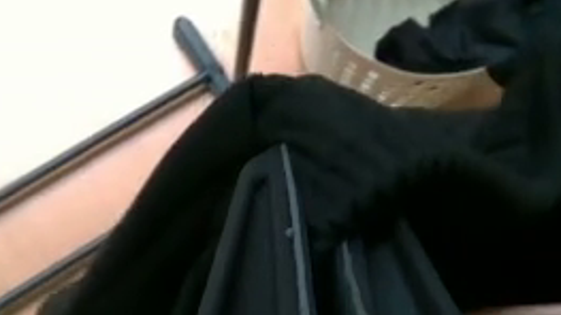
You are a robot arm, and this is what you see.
range to the spot at pixel (99, 224) ... 1.20 metres.
viewer distance to the spot at pixel (233, 41) ... 1.32 metres.
the spot at pixel (193, 47) z distance from camera ... 1.26 metres.
the spot at pixel (35, 94) z distance from camera ... 1.25 metres.
Distance (the spot at pixel (82, 73), the spot at pixel (233, 41)) ... 0.28 metres.
Euclidean distance the spot at pixel (35, 94) to the spot at pixel (267, 18) ... 0.45 metres.
range to the spot at pixel (131, 69) ... 1.28 metres.
the spot at pixel (82, 73) distance from lens ... 1.27 metres.
